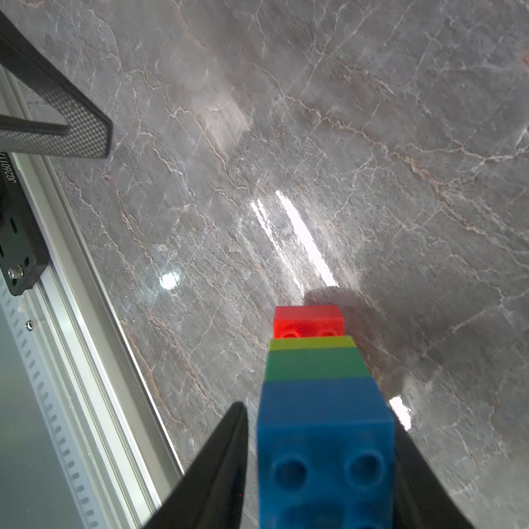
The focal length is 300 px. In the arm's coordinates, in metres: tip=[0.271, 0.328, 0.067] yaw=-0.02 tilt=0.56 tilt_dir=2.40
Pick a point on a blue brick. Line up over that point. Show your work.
Blue brick: pixel (325, 421)
Spot straight below the gripper: (307, 424)
Error right in the image ≈ 0.014 m
Error up in the image ≈ 0.016 m
Image right, in the arm's axes = (cos(yaw), sin(yaw)) = (cos(-0.02), sin(-0.02)) = (1.000, -0.020)
Image up, in the arm's axes = (-sin(yaw), cos(yaw)) = (0.020, 1.000)
Move = error right × image right + error up × image up = 0.014 × (1.000, -0.020) + 0.016 × (0.020, 1.000) = (0.014, 0.016) m
Target = tip + move = (0.271, 0.328) + (0.014, 0.016) = (0.285, 0.344) m
Length of the move = √(0.014² + 0.016²) = 0.021 m
Lined up before moving (within 0.02 m)? 0.021 ≥ 0.02, so no
